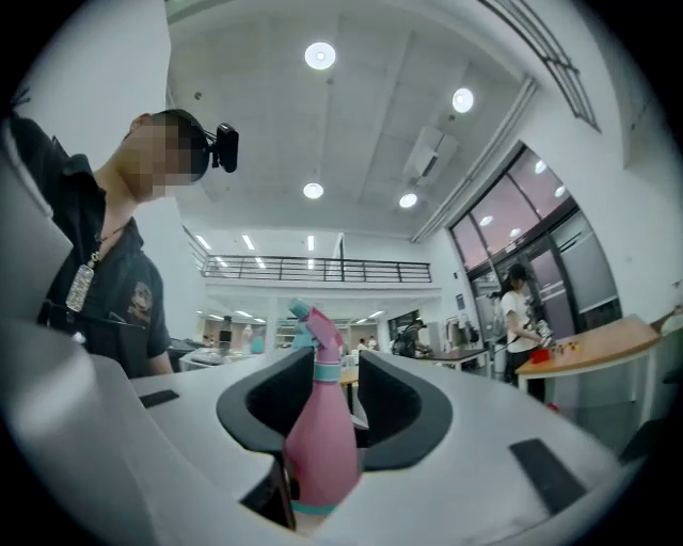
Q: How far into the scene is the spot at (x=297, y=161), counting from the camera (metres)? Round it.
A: Approx. 3.12 m.
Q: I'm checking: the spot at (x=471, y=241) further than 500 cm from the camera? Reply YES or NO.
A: NO.
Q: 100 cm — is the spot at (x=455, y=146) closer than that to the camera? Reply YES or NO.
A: NO.
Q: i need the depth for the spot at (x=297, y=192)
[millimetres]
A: Approx. 3784 mm.
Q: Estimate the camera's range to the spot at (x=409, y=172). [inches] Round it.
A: Approx. 130 in.
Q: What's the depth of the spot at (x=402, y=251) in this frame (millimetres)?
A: Approx. 4810 mm.
